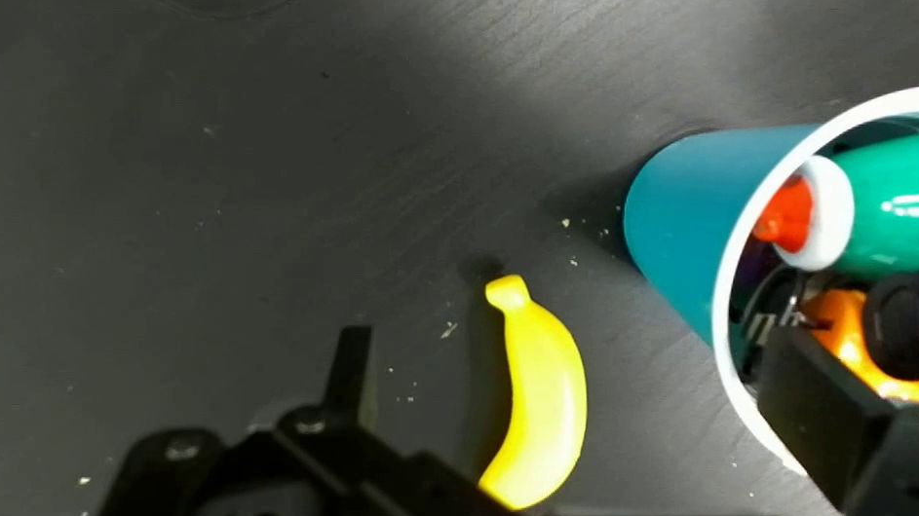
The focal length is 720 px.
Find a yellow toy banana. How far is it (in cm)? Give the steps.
Pixel: (539, 452)
Opposite edges: (531, 504), (537, 304)
Span in the image = √((537 − 531)² + (504 − 304)²) = 200 px
True span ≈ 8.3 cm
Distance = focal length × true span / span in the image = 720 × 8.3 / 200 = 29.9 cm
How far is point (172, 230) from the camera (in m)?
0.27
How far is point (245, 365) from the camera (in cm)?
28.8
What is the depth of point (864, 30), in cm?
27.0
